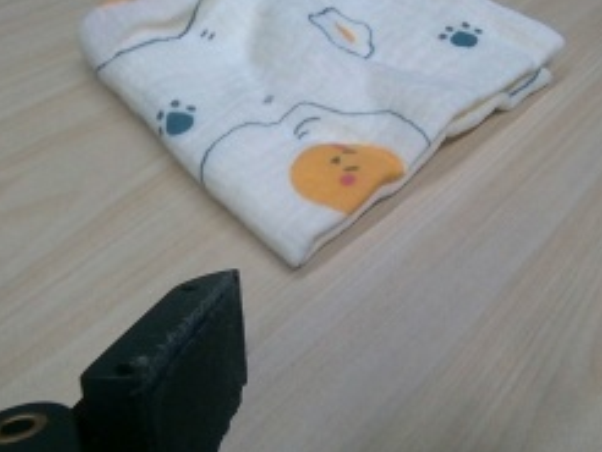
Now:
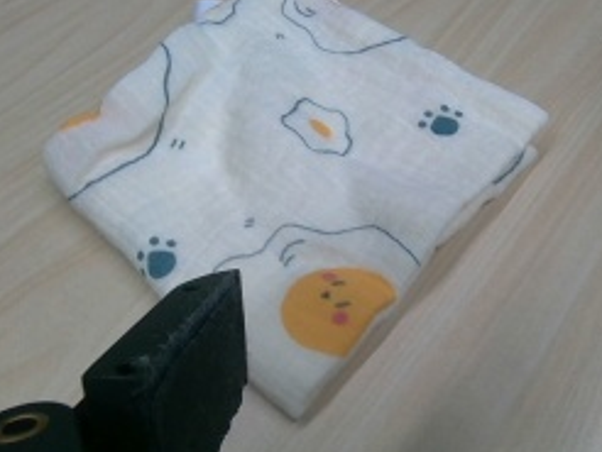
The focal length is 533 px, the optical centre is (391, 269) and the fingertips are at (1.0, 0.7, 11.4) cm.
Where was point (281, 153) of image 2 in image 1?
[306, 43]
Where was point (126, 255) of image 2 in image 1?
[145, 119]
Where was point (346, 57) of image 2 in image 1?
out of view
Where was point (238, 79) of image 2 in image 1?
out of view
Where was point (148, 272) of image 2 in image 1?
[165, 130]
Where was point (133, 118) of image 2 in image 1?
[169, 2]
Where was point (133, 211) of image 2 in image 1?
[158, 78]
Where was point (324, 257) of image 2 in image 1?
[337, 134]
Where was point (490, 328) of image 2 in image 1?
[495, 212]
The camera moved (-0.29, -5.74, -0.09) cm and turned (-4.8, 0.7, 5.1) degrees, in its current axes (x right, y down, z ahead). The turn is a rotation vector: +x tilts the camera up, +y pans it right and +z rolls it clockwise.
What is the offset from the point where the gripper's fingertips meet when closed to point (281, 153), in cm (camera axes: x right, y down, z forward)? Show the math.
In image 1: (306, 43)
Lens distortion: small
Corrected for the turn = (306, 43) rotated by (4.8, -0.7, -5.1) degrees = (273, -3)
Disparity in y = -3 − 153 = -156 px
Pixels from centre = -3 − 269 = -272 px
Depth = (focal length × move down − pixels from centre × move ahead) / disparity = (533 × (-5.74) − (-272) × (-0.09)) / (-156) = (-3059.42 − 24.48) / (-156) = -3083.9 / (-156) = 19.8 cm
Right of the camera = (x − centre x) × depth / focal length = (281 − 391) × 19.8 / 533 = -4.1 cm
Down from the camera = (y − centre y) × depth / focal length = (153 − 269) × 19.8 / 533 = -4.3 cm
From the fingertips = (right, down, depth) − fingertips = (-4.1, -4.3, 19.8) − (1.0, 0.7, 11.4) = (-5.1, -5.0, 8.4) cm
Between the fingers? no
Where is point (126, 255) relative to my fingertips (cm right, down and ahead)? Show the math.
In image 1: (145, 119)
Lens distortion: small
Corrected for the turn = (145, 119) rotated by (4.8, -0.7, -5.1) degrees = (116, 92)
Disparity in y = 92 − 255 = -163 px
Pixels from centre = 92 − 269 = -177 px
Depth = (focal length × move down − pixels from centre × move ahead) / disparity = (533 × (-5.74) − (-177) × (-0.09)) / (-163) = (-3059.42 − 15.93) / (-163) = -3075.35 / (-163) = 18.9 cm
Right of the camera = (x − centre x) × depth / focal length = (126 − 391) × 18.9 / 533 = -9.4 cm
Down from the camera = (y − centre y) × depth / focal length = (255 − 269) × 18.9 / 533 = -0.5 cm
From the fingertips = (right, down, depth) − fingertips = (-9.4, -0.5, 18.9) − (1.0, 0.7, 11.4) = (-10.4, -1.2, 7.5) cm
Between the fingers? no
